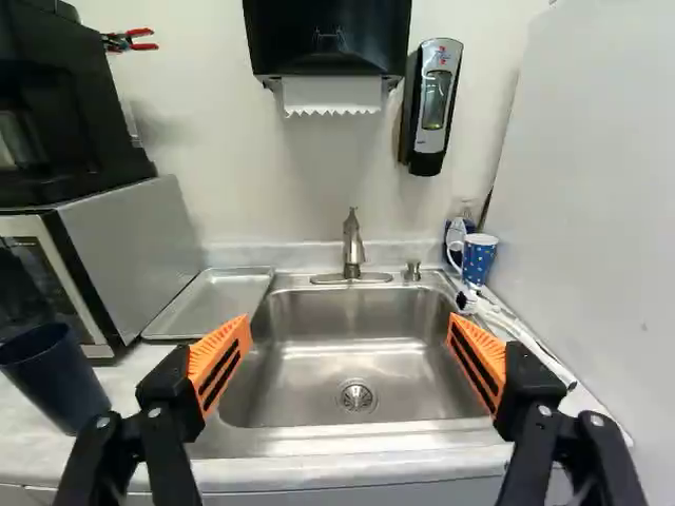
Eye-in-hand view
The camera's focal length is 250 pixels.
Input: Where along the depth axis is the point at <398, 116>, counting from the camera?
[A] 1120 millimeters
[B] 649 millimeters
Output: B
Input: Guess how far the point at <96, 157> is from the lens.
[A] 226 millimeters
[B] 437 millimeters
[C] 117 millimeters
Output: B
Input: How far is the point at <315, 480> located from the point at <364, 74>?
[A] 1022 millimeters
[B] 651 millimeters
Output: B
